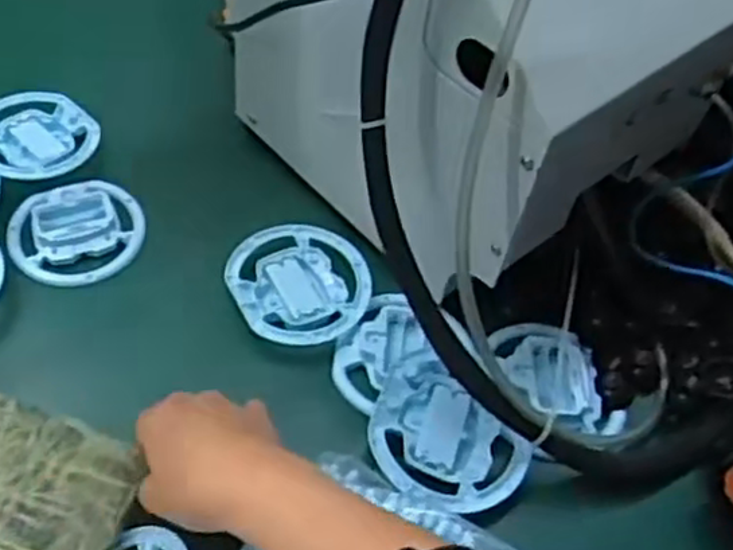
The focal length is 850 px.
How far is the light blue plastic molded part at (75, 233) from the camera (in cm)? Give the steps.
Endpoints: (6, 233), (145, 233)
Actual span ≈ 11.0 cm
Span in the image = 145 − 6 = 139 px
Distance from the camera = focal length × actual span ÷ span in the image = 850 × 11.0 ÷ 139 = 67.3 cm
